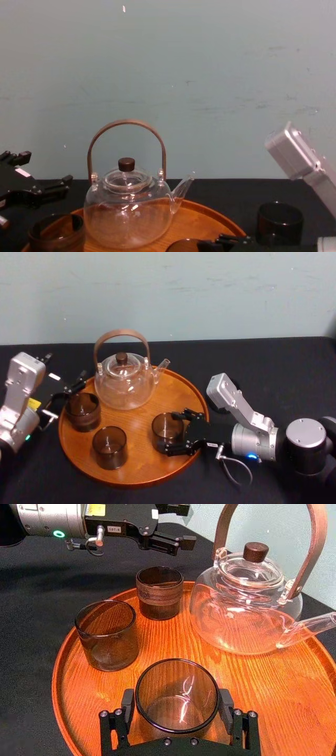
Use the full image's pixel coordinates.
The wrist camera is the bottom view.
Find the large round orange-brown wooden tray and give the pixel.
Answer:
(262, 688)

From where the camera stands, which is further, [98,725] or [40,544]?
[40,544]

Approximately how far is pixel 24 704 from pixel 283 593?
0.973 feet

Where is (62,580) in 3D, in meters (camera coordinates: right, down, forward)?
(-0.216, -0.106, 0.414)

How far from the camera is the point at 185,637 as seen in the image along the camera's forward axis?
0.289 meters

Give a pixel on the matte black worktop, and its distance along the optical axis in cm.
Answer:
(31,609), 33.9 cm

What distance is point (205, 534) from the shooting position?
64.2cm

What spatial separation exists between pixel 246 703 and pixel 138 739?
115mm

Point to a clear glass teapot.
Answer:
[244, 609]

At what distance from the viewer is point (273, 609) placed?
22.5cm

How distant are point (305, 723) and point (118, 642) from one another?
0.202 meters

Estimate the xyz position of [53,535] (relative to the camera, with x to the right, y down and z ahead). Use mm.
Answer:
(-157, -132, 277)

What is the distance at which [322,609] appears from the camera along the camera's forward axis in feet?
1.181

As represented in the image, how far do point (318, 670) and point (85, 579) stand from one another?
422 mm

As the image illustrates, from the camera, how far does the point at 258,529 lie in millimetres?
467

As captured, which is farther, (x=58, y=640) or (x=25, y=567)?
(x=25, y=567)

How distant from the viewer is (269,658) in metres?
0.265

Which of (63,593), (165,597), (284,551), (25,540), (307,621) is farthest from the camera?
(25,540)

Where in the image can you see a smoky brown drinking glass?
[177,683]

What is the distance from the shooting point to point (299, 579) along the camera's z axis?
19.9cm

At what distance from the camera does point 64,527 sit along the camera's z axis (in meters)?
0.265
